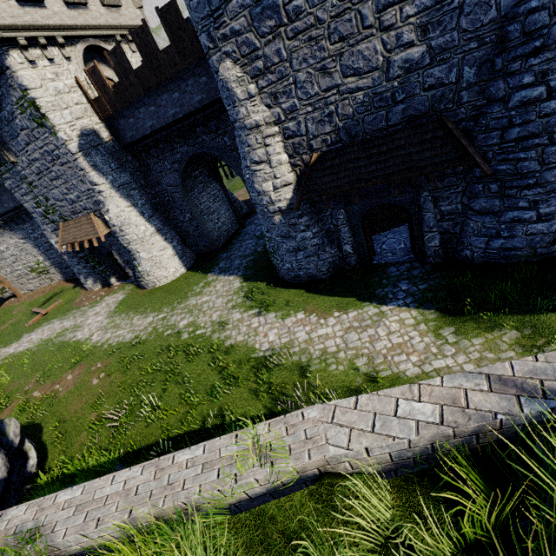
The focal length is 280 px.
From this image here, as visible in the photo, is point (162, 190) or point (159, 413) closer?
point (159, 413)

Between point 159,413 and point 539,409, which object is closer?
point 539,409

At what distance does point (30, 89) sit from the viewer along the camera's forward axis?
13742 millimetres

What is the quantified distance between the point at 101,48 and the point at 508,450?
24.5 meters

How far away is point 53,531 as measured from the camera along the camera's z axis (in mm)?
2861

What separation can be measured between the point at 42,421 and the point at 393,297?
15.9m

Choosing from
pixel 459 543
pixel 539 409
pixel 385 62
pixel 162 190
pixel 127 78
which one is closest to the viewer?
pixel 459 543

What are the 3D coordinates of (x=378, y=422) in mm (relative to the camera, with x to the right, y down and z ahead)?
(925, 1333, 2562)

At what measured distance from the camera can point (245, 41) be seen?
29.9 ft

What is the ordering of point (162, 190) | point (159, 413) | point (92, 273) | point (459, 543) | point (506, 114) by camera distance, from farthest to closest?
1. point (92, 273)
2. point (162, 190)
3. point (159, 413)
4. point (506, 114)
5. point (459, 543)

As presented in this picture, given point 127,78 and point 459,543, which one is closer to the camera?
point 459,543

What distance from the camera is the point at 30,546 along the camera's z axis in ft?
9.26

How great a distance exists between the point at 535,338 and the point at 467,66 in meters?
7.55

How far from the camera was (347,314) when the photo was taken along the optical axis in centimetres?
1069

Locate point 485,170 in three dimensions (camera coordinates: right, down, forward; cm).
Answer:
(589, -305, 791)

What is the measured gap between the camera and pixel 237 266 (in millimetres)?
17531

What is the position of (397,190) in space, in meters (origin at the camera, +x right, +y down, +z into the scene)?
(4.02, -2.94, 9.37)

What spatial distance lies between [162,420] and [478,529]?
10152 millimetres

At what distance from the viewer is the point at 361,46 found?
26.8ft

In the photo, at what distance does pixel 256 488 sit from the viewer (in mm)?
2682

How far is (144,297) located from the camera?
18.9m

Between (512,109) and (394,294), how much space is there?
20.7 ft

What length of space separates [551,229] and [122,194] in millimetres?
20089
